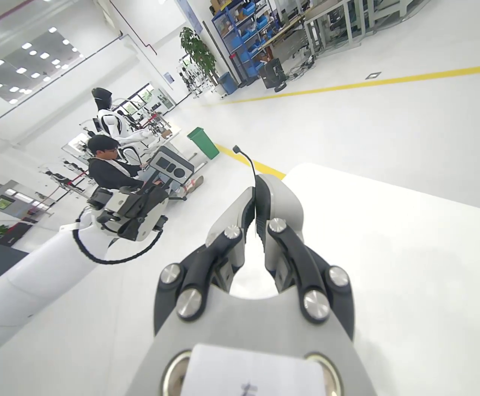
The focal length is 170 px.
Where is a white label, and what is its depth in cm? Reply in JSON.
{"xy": [217, 370], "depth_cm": 4.2}
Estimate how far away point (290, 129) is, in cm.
212.4
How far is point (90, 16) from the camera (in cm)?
467.3
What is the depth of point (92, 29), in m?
4.751
